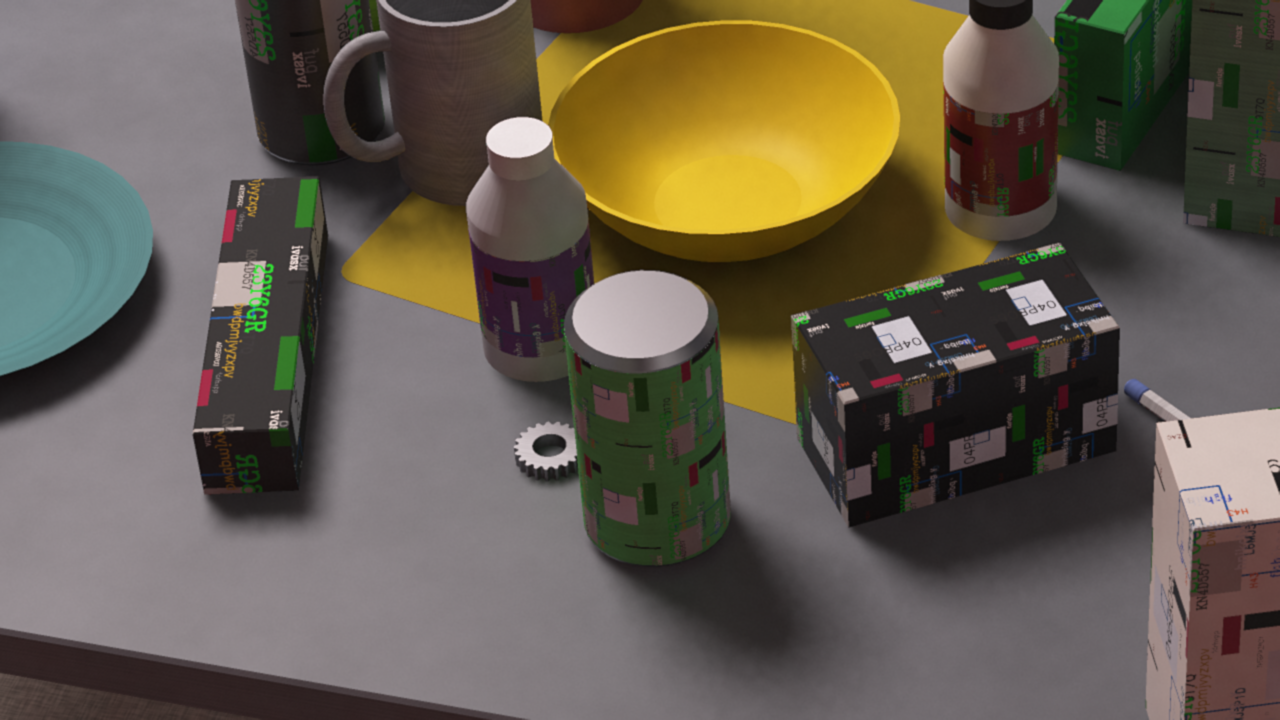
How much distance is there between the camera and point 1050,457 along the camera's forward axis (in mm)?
1623

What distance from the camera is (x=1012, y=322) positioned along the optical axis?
1594 mm

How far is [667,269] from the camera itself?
69.09 inches

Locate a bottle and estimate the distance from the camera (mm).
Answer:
[527, 251], 1647 mm

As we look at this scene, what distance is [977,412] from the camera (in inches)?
62.62

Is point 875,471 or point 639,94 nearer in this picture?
point 875,471

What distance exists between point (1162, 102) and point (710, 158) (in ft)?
0.75

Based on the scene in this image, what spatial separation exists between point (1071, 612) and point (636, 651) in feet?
0.62

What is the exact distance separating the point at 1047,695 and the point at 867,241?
0.32m

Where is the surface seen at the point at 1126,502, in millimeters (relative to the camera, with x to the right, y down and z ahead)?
(217, 63, 1611)

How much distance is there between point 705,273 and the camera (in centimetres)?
175.1

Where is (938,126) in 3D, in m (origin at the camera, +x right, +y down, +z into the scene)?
(0.151, -0.118, 1.828)

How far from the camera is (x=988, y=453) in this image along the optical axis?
1.61 m

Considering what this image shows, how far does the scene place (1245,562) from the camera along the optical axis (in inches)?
54.23

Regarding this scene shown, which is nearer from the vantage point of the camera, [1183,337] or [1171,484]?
[1171,484]

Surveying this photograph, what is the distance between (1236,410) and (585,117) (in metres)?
0.36

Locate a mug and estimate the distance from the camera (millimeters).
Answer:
(442,88), 1756 millimeters

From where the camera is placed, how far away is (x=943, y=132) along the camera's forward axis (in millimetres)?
1824

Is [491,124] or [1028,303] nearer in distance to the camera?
[1028,303]
